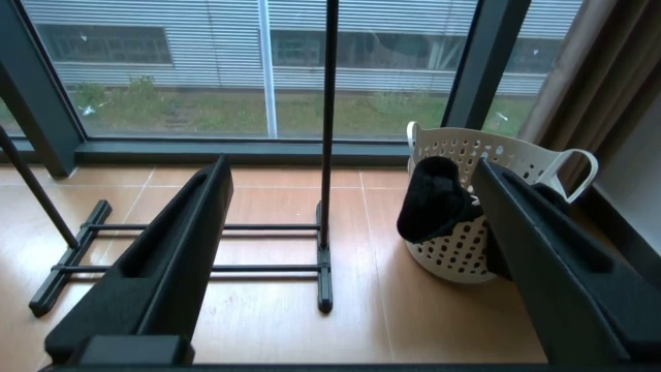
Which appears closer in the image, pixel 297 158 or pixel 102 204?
pixel 102 204

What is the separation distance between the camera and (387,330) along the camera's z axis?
0.86 meters

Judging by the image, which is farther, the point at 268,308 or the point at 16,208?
the point at 16,208

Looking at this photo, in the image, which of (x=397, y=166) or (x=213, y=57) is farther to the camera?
(x=397, y=166)

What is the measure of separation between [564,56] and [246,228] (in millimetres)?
1064

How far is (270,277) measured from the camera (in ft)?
3.13

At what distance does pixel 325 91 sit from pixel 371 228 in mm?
569

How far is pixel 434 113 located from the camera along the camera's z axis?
1.36 metres

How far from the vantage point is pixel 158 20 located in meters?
1.07

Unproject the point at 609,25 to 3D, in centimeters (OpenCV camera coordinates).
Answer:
(72.2, -42.0, 86.2)

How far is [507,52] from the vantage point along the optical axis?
1021 millimetres

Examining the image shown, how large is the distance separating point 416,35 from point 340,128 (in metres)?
0.44

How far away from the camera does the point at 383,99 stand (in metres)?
1.31

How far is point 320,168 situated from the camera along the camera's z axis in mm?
1347

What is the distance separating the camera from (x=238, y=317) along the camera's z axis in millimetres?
858

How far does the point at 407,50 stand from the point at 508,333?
940 mm

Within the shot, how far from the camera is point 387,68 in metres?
1.23

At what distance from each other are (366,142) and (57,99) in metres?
1.16

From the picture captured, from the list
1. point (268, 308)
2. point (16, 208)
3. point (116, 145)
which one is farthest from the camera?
point (116, 145)

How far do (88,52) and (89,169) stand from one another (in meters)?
0.42

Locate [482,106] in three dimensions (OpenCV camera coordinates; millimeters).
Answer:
(521, -276, 1142)

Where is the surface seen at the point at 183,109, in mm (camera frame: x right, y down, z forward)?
(-560, -302, 1280)

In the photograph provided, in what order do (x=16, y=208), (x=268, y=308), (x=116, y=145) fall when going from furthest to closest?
(x=116, y=145), (x=16, y=208), (x=268, y=308)
